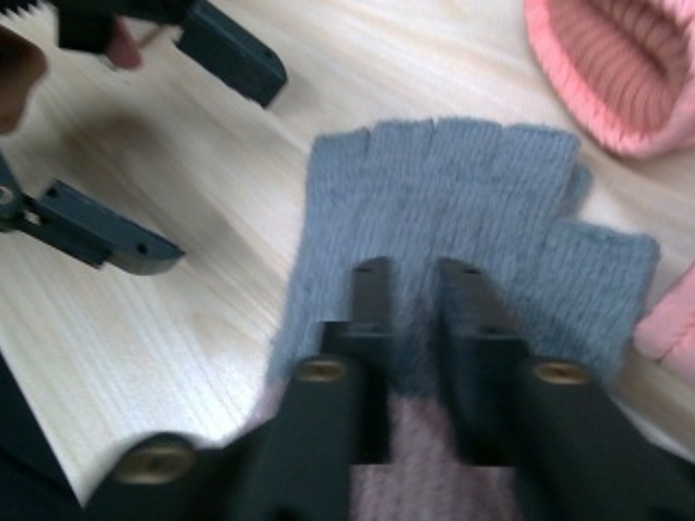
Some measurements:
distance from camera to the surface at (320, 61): 0.217m
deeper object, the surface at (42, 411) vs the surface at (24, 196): The surface at (42, 411)
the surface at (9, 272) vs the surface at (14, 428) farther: The surface at (14, 428)
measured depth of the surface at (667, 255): 0.141m
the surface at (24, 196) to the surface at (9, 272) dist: 0.105m
